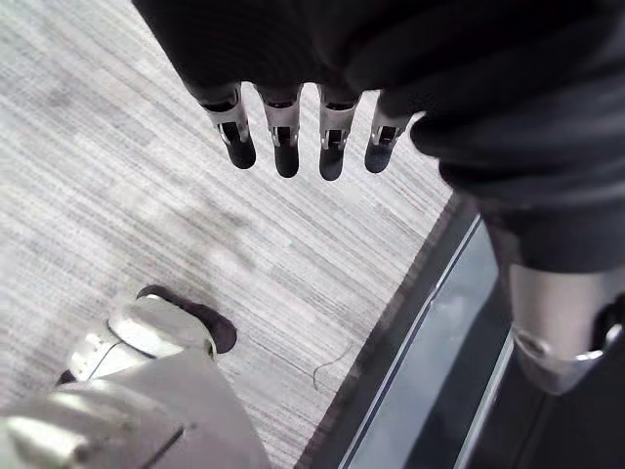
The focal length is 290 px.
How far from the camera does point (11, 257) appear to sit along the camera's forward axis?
0.46 m

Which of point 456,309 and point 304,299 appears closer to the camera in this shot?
point 456,309

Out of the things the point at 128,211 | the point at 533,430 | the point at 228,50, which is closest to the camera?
the point at 228,50

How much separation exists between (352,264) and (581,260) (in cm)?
56.9

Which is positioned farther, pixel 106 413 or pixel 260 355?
pixel 260 355

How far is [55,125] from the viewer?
19.35 inches

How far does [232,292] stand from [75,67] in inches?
18.54

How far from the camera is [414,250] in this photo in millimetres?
674

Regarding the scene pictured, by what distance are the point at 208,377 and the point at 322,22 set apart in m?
0.29

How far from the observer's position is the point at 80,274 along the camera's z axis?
494 millimetres

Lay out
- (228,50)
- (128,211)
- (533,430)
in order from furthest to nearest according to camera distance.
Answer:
1. (533,430)
2. (128,211)
3. (228,50)

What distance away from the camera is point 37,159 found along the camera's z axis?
482 mm

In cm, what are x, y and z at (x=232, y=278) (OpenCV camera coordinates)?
(-16.9, 6.8, 56.4)

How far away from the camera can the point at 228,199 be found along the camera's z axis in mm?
567

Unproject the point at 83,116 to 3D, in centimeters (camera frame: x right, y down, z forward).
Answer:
(-40.5, -21.5, 50.4)

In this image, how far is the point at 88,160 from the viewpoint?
504 millimetres

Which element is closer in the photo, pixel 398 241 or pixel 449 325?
pixel 449 325

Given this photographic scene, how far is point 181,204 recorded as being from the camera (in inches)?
21.40

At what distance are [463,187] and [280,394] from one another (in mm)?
597

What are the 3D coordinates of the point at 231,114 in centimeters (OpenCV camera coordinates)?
(-3.8, -5.4, 12.5)

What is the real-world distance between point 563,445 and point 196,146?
0.87m

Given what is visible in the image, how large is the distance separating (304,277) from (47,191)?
1.501 ft

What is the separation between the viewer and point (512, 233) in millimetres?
68
